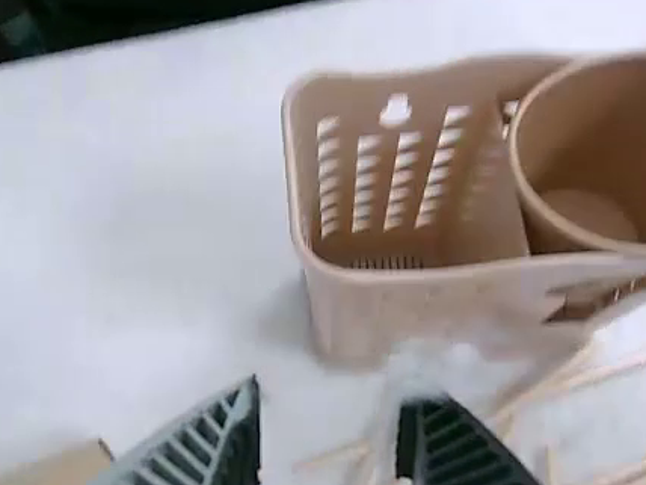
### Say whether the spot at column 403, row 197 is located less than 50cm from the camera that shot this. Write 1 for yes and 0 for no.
1

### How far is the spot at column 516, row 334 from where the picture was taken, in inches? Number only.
11.8

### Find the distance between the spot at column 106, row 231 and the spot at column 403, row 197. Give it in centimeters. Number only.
15.3

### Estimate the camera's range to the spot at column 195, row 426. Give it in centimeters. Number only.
11.7

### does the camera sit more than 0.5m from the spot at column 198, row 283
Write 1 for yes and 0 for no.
0

